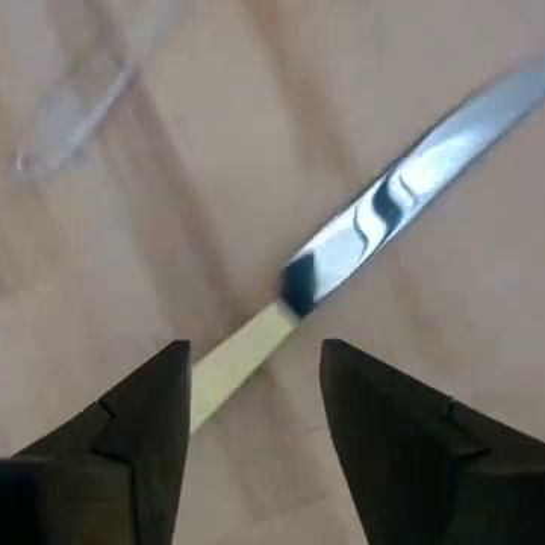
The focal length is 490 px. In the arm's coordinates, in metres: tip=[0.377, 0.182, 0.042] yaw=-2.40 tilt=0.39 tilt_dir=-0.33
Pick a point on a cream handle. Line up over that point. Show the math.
Cream handle: pixel (229, 364)
Where the gripper would land: (267, 334)
Error right in the image ~ -0.011 m
Error up in the image ~ -0.009 m
Image right, in the arm's axes = (cos(yaw), sin(yaw)) = (cos(-2.40), sin(-2.40)) = (-0.737, -0.675)
Image up, in the arm's axes = (-sin(yaw), cos(yaw)) = (0.675, -0.737)
Move = error right * image right + error up * image up = -0.011 * (-0.737, -0.675) + (-0.009) * (0.675, -0.737) = (0.002, 0.014) m
Target = tip + move = (0.377, 0.182) + (0.002, 0.014) = (0.379, 0.196) m
Distance to move = sqrt(0.002**2 + 0.014**2) = 0.014 m
Lined up already (within 0.02 m)? 0.014 < 0.02, so yes
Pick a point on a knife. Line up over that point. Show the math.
Knife: pixel (380, 211)
Where the gripper would land: (267, 334)
Error right in the image ~ 0.032 m
Error up in the image ~ 0.036 m
Image right, in the arm's axes = (cos(yaw), sin(yaw)) = (cos(-2.40), sin(-2.40)) = (-0.737, -0.675)
Image up, in the arm's axes = (-sin(yaw), cos(yaw)) = (0.675, -0.737)
Move = error right * image right + error up * image up = 0.032 * (-0.737, -0.675) + 0.036 * (0.675, -0.737) = (0.001, -0.048) m
Target = tip + move = (0.377, 0.182) + (0.001, -0.048) = (0.378, 0.134) m
Distance to move = sqrt(0.001**2 + (-0.048)**2) = 0.048 m
Lined up already (within 0.02 m)? 0.048 >= 0.02, so no
